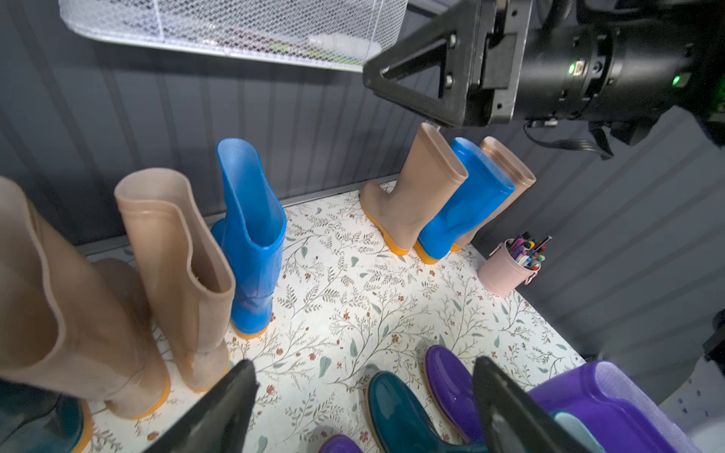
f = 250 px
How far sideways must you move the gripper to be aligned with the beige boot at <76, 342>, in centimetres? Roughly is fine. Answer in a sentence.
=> The side offset from the fingertips to the beige boot at <76, 342> works out to 19 centimetres to the left.
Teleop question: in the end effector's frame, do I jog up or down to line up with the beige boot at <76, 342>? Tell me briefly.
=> Go down.
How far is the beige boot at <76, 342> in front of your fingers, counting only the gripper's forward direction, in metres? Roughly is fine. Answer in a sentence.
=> Depth-wise, along the approach, the beige boot at <76, 342> lies in front of the fingers by 0.05 metres.
